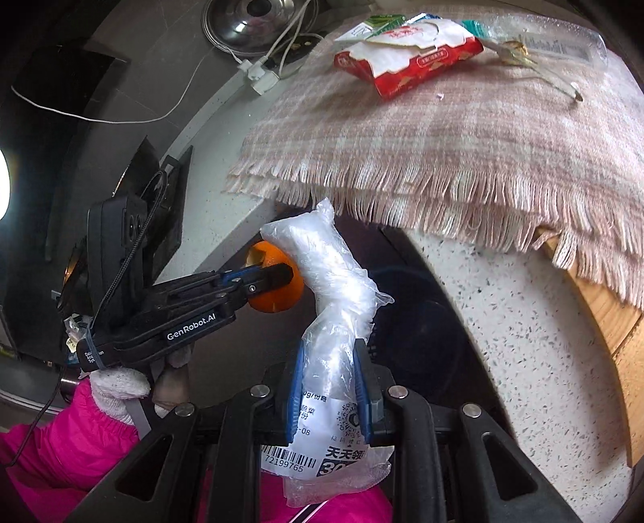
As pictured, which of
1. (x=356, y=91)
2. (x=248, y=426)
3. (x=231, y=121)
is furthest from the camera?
(x=231, y=121)

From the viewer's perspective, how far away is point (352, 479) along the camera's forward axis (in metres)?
0.08

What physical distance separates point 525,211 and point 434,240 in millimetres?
62

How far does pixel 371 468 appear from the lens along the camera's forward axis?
3.29 inches

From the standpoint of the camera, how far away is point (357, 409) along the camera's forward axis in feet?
0.31

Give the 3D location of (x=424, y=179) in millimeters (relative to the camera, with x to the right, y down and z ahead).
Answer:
(68, -68, 151)

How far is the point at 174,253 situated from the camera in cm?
36.6

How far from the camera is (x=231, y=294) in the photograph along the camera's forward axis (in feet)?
0.52

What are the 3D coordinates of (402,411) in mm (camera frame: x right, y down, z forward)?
(25, 42, 68)

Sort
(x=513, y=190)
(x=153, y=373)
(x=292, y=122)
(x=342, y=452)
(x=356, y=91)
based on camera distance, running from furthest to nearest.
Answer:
(x=292, y=122), (x=356, y=91), (x=153, y=373), (x=513, y=190), (x=342, y=452)

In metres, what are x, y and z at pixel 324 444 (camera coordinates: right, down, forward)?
(0.000, 0.067, 0.085)

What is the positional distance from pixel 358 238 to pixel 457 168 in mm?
278

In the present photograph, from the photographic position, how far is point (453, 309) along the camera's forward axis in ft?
0.43

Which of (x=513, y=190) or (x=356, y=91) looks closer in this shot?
(x=513, y=190)

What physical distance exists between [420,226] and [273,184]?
0.17 m

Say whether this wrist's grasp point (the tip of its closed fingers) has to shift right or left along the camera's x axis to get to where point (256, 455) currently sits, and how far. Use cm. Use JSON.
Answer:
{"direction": "left", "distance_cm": 2.0}

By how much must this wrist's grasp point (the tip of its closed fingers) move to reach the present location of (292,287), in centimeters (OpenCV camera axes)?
(-2.9, -2.9, 8.8)

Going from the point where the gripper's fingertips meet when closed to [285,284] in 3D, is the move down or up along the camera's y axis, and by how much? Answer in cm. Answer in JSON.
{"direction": "up", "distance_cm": 3.2}

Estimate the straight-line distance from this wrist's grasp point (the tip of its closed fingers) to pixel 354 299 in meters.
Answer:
0.03

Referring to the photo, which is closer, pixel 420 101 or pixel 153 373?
pixel 153 373

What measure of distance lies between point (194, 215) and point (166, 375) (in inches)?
11.58

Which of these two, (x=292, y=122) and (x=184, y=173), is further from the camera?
(x=184, y=173)

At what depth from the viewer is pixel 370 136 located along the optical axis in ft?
0.61

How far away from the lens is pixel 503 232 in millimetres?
113

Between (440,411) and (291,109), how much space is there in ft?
1.18

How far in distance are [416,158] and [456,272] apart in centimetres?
8.8

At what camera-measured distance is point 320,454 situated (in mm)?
83
